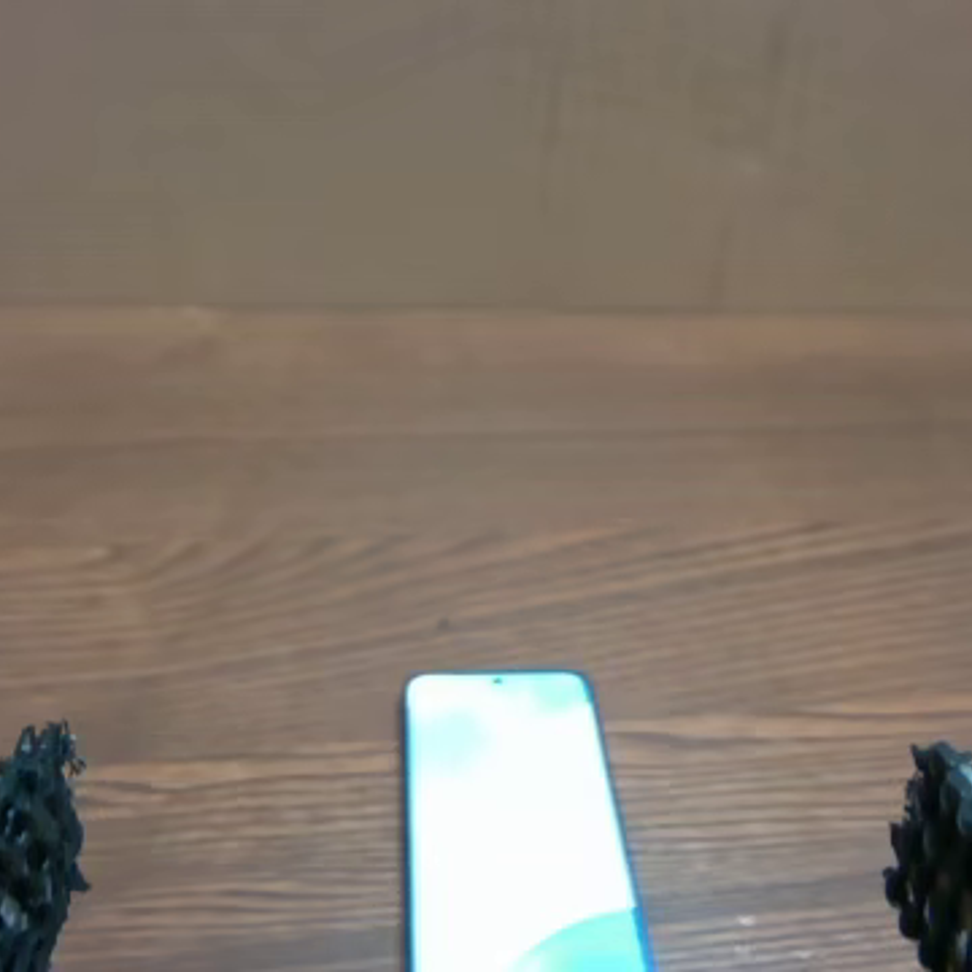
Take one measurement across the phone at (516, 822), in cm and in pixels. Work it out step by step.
Real size ~ 7.6 cm
Endpoints: (406, 825), (619, 820)
Apparent size = sqrt((619 - 406)**2 + (825 - 820)**2) = 213 px
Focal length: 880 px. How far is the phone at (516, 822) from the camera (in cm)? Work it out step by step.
Distance from the camera = focal length * real size / apparent size = 880 * 7.6 / 213 = 31.4 cm
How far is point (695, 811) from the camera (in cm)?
32.4
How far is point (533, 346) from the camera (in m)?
0.606
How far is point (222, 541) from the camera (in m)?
0.419
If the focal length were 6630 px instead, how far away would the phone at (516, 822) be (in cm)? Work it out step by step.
Distance from the camera = focal length * real size / apparent size = 6630 * 7.6 / 213 = 236.6 cm
